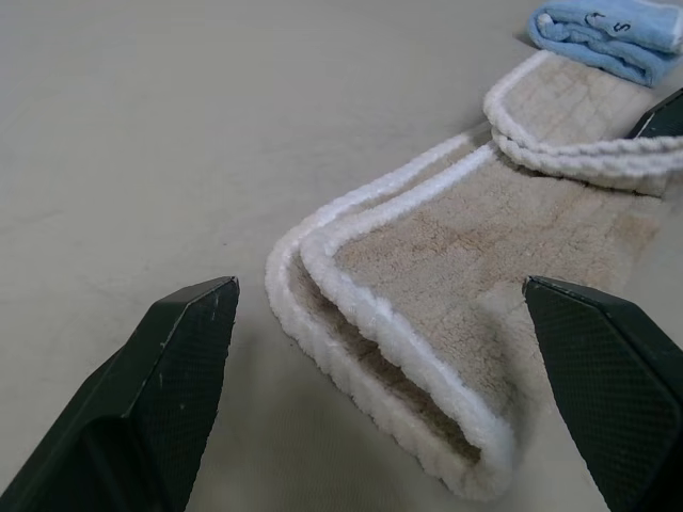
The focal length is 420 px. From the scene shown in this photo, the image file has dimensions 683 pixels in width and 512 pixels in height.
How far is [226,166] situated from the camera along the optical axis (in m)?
0.206

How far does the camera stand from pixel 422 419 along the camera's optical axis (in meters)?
0.118

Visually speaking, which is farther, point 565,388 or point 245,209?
point 245,209

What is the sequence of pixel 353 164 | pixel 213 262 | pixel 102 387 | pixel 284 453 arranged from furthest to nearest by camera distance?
pixel 353 164
pixel 213 262
pixel 284 453
pixel 102 387

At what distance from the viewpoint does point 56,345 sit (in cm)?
13.1

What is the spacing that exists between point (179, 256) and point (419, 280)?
9.1 centimetres

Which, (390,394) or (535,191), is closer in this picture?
(390,394)

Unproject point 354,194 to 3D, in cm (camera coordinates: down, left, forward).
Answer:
(-2.8, -0.6, 18.5)

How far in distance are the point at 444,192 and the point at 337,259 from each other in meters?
0.066

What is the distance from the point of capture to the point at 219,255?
0.535ft

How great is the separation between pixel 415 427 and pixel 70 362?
10.5 centimetres

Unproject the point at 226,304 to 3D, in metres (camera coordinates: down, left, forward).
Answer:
(0.011, 0.026, 0.096)

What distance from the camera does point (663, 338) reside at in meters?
0.067

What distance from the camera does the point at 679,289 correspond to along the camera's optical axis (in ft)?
0.557

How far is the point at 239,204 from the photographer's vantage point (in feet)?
0.614

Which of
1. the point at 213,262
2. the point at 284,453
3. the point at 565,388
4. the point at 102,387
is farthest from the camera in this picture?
the point at 213,262

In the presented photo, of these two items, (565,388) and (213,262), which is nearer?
(565,388)

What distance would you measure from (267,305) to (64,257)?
0.263ft

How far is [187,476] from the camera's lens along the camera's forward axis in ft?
0.229

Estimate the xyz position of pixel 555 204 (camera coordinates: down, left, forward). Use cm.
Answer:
(-2.4, -9.5, 18.6)

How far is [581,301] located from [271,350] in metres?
0.088

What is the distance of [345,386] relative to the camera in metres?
0.125

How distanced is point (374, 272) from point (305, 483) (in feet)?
0.215
